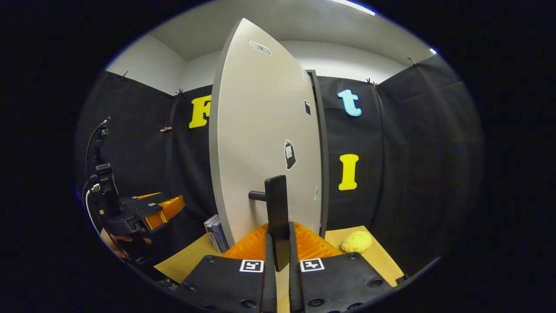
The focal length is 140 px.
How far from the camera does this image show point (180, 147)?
30.40 inches

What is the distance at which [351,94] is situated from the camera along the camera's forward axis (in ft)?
3.10

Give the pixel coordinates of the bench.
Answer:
(382, 256)

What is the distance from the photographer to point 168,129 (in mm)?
749

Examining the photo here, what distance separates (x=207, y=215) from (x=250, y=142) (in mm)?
968

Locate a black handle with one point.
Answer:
(276, 208)

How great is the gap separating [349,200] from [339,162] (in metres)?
0.39

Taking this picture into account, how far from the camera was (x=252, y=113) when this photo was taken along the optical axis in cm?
16.4

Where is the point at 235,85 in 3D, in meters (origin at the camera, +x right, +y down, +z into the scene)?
(-0.052, -0.100, 0.138)

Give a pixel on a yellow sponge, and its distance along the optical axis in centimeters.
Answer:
(357, 241), 53.5 centimeters

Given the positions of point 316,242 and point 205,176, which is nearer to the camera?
point 316,242

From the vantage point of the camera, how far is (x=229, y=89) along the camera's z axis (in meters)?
0.13

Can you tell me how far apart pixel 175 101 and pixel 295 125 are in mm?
1066

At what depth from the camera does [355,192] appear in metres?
1.02

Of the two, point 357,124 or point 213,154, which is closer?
point 213,154

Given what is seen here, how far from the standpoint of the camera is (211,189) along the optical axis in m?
0.82

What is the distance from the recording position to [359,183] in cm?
100.6

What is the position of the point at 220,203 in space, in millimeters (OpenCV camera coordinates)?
(-59, 50, 126)

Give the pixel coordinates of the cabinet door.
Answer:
[265,143]

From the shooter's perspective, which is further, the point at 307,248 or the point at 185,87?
the point at 185,87

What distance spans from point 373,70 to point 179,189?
2218 millimetres
